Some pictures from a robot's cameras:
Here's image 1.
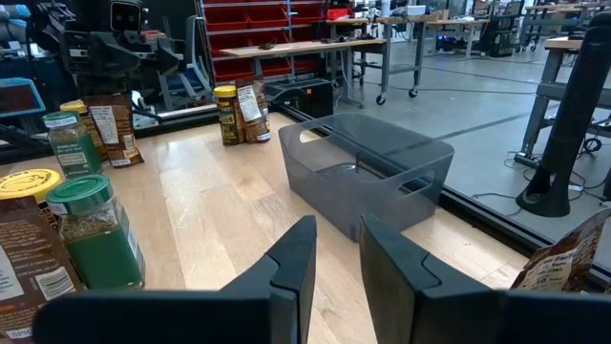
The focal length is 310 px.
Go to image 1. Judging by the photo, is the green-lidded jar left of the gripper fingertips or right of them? left
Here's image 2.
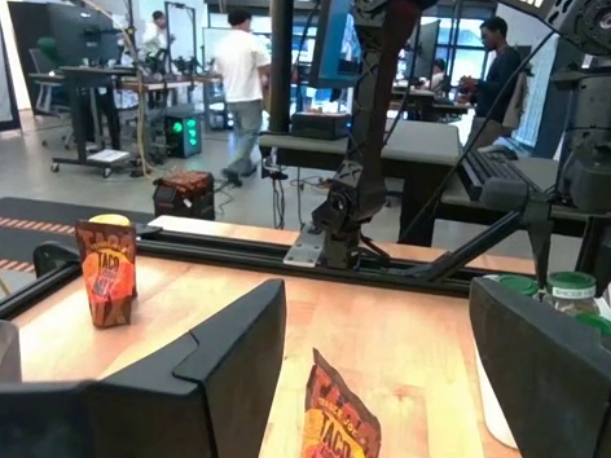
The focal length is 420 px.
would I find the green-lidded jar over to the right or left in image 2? right
